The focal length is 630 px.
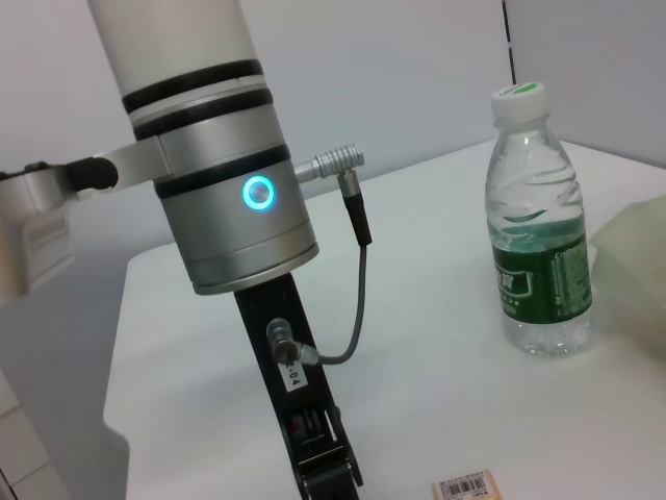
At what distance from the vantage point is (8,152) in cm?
79.2

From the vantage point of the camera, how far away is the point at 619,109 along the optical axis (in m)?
0.73

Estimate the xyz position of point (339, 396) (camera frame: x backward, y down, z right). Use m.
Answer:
(-0.447, 0.102, 0.000)

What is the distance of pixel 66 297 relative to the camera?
863 mm

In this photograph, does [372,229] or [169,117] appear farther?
[372,229]

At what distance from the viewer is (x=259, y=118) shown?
9.87 inches

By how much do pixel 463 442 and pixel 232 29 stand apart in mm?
264

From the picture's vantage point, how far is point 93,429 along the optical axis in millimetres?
933

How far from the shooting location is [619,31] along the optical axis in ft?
2.24

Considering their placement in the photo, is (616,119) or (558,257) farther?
(616,119)

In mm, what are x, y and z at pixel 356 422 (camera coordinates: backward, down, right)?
(-417, 113, 11)

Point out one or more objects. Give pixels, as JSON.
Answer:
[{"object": "clear green-labelled bottle", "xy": [536, 251]}]

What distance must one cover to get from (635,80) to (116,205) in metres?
0.65

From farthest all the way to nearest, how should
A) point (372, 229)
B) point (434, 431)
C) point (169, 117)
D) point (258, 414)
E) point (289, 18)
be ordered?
point (289, 18)
point (372, 229)
point (258, 414)
point (434, 431)
point (169, 117)

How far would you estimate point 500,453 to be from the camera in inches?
14.21

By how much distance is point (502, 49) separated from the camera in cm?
89.7

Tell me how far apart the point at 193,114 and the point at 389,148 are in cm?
69.5

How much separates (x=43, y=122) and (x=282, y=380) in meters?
0.66
